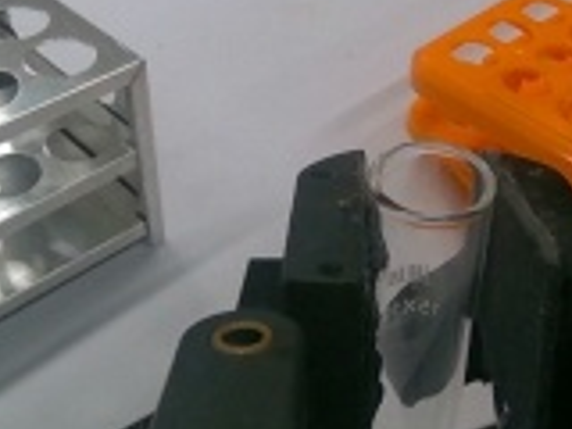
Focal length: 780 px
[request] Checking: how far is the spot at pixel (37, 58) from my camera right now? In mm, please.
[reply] around 219 mm
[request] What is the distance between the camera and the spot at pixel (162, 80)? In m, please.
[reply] around 0.337 m
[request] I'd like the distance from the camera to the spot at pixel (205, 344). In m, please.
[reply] around 0.073 m
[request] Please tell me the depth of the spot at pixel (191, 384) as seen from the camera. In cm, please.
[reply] around 6.8 cm
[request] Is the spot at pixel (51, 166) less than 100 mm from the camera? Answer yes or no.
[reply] no
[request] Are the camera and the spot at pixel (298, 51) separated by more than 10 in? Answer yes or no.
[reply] yes
